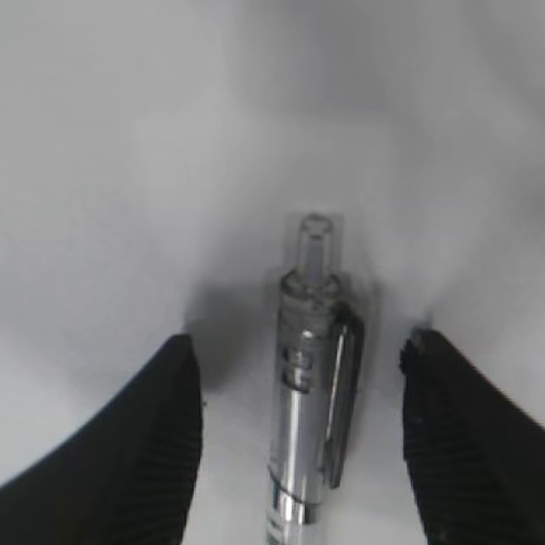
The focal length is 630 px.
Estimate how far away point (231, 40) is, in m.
0.10
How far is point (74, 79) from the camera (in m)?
0.10
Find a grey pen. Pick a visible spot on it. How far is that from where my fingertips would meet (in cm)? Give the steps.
Where the fingertips would meet: at (298, 350), depth ≈ 12.1 cm
Grey pen: at (309, 379), depth ≈ 11.3 cm
Ahead = object depth - fingertip depth = 11.3 - 12.1 = -0.8 cm
Right of the fingertips ≈ 0.2 cm
Down from the fingertips ≈ 0.3 cm
Distance = √(ahead² + right² + down²) = √((-0.8)² + 0.2² + 0.3²) = 0.9 cm
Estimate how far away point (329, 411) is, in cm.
11.8
